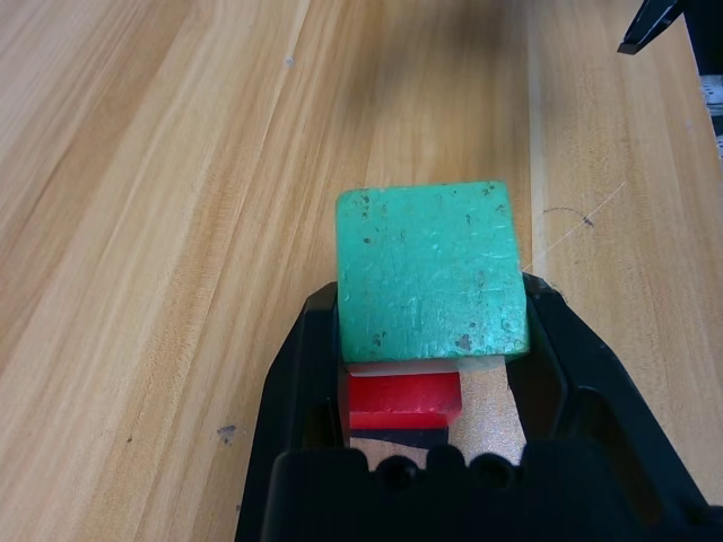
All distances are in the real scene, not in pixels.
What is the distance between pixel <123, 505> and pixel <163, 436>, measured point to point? 2.7 cm
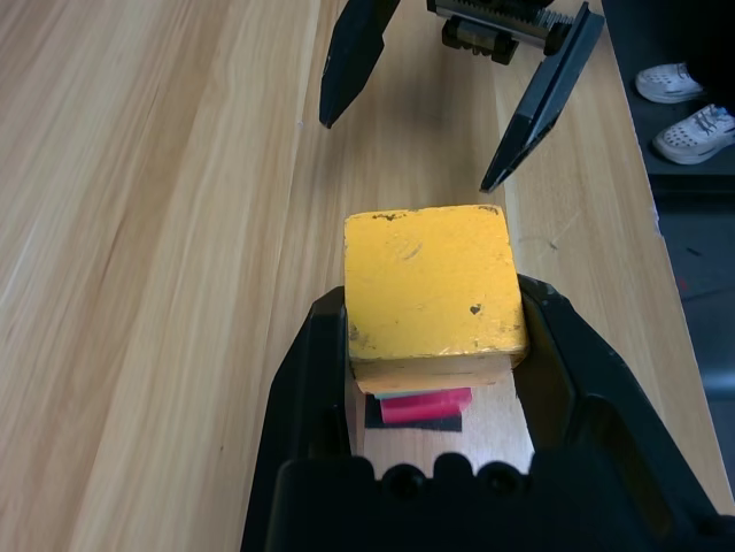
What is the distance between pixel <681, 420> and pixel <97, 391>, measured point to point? 30.9 cm
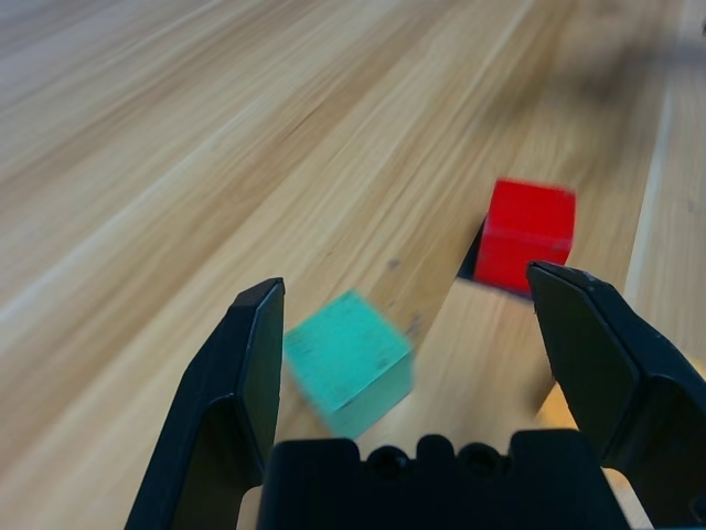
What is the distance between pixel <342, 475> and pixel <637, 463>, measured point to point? 5.9 cm
